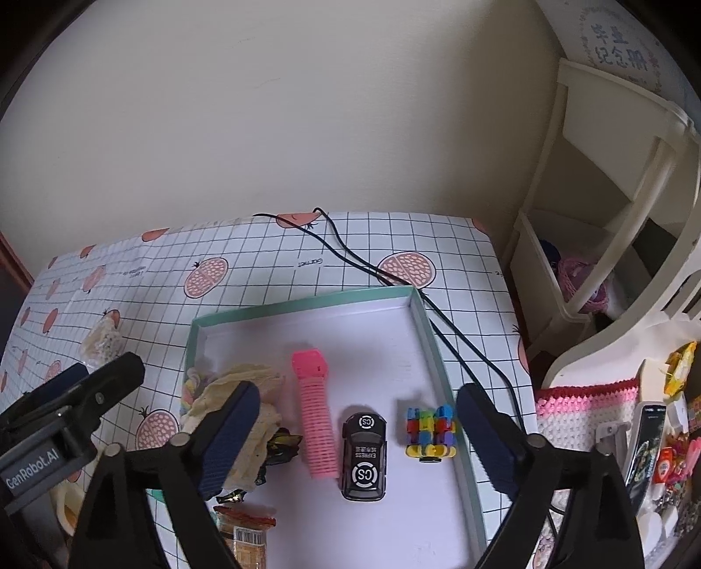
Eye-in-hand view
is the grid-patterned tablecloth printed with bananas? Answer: No, with pink and red fruit.
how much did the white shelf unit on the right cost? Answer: Can't tell from a photo.
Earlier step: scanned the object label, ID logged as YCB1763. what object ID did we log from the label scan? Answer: YCB1763
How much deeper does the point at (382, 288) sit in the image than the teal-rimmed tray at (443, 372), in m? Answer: around 0.045m
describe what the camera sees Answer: A black gripper is over a shallow tray of small items on a grid-patterned tablecloth, with black cables running across it and a cluttered white shelf unit to the right.
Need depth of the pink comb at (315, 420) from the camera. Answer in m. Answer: around 0.190m
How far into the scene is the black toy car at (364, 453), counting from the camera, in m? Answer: around 0.172m
